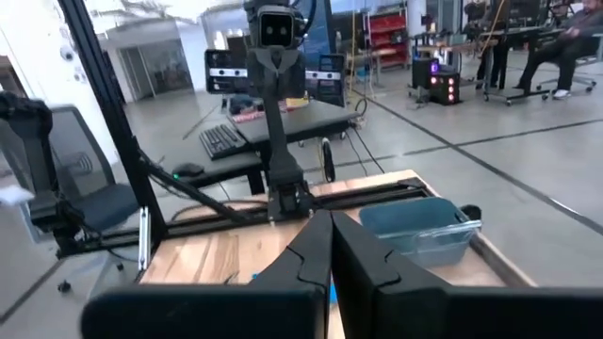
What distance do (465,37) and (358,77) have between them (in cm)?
206.4

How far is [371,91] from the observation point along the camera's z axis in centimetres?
635.4

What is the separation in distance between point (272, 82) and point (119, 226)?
1.892 metres

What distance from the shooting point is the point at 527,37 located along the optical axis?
4318 mm

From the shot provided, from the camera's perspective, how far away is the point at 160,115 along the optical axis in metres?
4.929

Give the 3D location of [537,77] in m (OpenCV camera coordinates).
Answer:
(3.817, -1.515, 4.923)

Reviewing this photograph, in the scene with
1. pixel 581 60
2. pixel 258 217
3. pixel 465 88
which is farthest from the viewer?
pixel 465 88

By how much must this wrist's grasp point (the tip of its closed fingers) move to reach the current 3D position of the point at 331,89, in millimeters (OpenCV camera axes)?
(29, -130, 313)

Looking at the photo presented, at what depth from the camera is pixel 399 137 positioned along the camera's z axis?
3.910 m

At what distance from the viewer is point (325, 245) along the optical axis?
0.249 feet

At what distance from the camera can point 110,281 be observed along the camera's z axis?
6.614 feet

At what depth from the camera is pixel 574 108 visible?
12.757ft

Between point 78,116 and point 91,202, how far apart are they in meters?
0.577

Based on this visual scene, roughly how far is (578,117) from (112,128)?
473.6 centimetres

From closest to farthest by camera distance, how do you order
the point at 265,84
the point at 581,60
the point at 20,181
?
the point at 265,84, the point at 20,181, the point at 581,60

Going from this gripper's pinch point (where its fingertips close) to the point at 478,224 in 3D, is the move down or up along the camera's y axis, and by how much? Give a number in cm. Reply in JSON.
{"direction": "down", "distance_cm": 8.1}

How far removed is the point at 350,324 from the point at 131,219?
7.794ft

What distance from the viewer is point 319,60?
0.411 m

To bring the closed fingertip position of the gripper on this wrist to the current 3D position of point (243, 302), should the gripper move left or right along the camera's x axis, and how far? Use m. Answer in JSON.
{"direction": "left", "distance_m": 0.017}

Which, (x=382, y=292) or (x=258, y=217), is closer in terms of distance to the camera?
(x=382, y=292)

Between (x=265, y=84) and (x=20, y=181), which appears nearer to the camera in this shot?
(x=265, y=84)

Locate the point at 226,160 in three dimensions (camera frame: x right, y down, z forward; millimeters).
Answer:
(-288, -40, 1166)

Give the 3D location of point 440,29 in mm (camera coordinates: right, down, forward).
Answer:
(2415, -2471, 5313)

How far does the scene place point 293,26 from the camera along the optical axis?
1.314 ft

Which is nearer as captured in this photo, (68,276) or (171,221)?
(171,221)

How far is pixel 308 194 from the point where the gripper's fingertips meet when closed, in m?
0.754

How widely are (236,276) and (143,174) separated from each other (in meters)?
0.346
